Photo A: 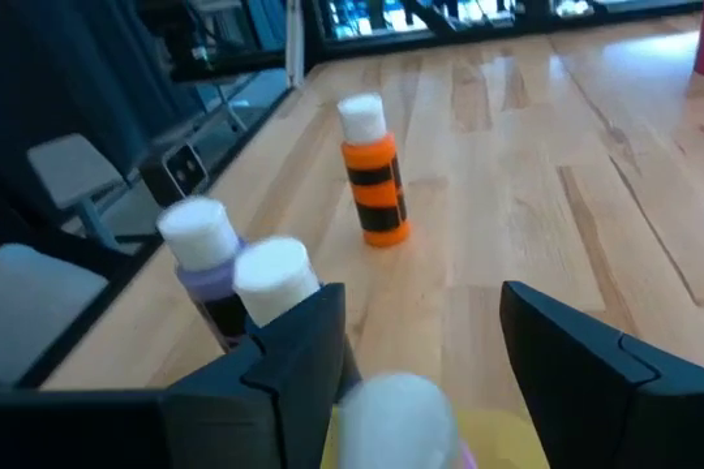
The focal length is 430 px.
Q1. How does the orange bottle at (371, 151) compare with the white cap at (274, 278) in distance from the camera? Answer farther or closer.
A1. farther

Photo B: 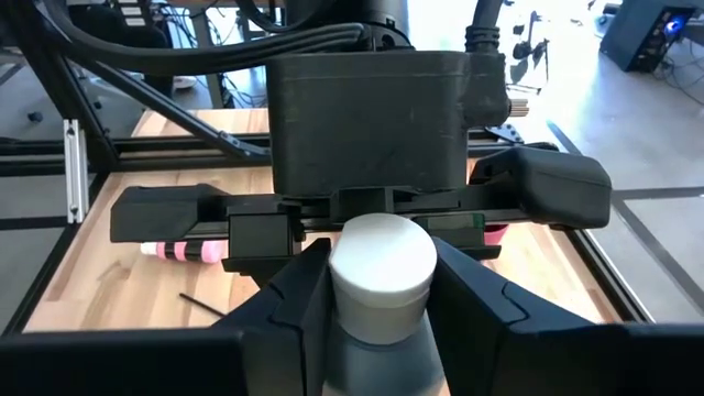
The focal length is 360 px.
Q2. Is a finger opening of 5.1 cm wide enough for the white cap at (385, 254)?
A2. yes

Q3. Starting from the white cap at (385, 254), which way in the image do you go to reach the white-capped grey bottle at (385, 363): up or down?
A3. down

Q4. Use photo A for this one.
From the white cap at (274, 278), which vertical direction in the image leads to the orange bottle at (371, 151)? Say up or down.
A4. up

